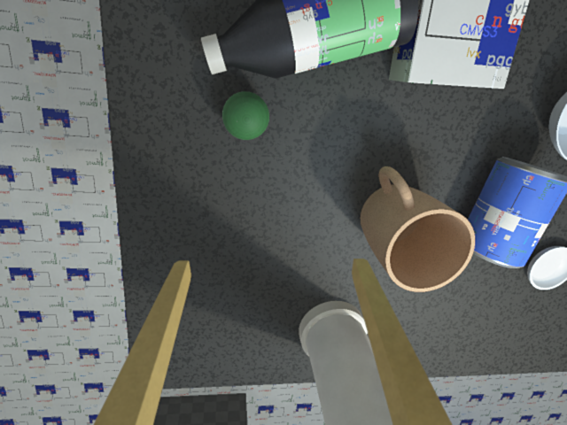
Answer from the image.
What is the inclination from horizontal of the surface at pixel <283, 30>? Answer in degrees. roughly 6°
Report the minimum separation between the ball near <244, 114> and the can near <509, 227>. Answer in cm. roughly 25.8 centimetres
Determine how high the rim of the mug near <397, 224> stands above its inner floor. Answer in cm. roughly 8.8 centimetres
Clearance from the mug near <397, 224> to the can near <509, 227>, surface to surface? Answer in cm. roughly 3.8 centimetres
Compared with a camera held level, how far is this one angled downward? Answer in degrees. roughly 66°
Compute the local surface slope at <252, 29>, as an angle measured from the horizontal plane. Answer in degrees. roughly 36°
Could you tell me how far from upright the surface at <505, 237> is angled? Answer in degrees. roughly 56°
